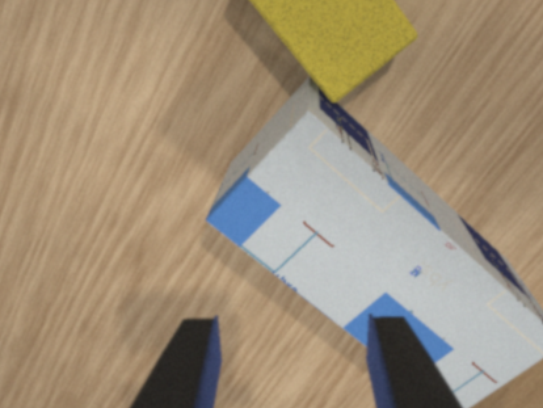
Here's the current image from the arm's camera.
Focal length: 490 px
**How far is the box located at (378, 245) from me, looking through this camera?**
Approx. 26.3 cm

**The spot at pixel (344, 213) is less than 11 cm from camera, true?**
No

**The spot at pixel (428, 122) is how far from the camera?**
Approx. 32.6 cm

